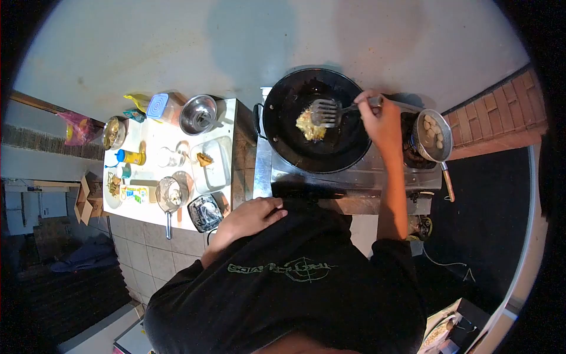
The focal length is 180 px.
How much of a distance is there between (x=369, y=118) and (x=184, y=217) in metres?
0.812

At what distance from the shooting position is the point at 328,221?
466 millimetres

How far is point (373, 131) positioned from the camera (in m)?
0.267

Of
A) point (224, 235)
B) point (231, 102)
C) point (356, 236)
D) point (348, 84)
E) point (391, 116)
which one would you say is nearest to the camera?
point (391, 116)

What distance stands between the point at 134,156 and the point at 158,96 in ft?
1.196

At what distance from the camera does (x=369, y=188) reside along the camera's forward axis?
1.897 feet

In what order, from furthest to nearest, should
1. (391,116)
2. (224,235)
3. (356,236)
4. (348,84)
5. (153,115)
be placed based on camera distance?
(356,236) > (153,115) > (348,84) > (224,235) > (391,116)

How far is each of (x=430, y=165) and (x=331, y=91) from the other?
46.9 cm

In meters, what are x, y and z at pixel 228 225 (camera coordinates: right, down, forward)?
(-0.091, 0.092, 0.325)

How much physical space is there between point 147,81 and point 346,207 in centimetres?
93.0

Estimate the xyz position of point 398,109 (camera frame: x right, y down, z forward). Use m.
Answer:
(0.219, -0.120, 0.257)

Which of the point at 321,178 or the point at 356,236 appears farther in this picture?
the point at 356,236

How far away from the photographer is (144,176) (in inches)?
30.69

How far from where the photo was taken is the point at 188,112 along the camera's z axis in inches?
28.57

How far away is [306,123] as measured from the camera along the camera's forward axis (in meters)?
0.532

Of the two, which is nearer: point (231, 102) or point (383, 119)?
point (383, 119)

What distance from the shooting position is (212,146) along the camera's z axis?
2.413 feet

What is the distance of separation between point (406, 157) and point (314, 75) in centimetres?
44.1

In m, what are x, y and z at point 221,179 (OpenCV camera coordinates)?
(-0.240, 0.011, 0.758)

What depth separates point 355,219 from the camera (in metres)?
1.320

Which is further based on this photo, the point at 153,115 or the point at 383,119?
the point at 153,115

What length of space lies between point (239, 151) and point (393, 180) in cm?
134.2

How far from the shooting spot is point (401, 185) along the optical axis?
28.0 cm
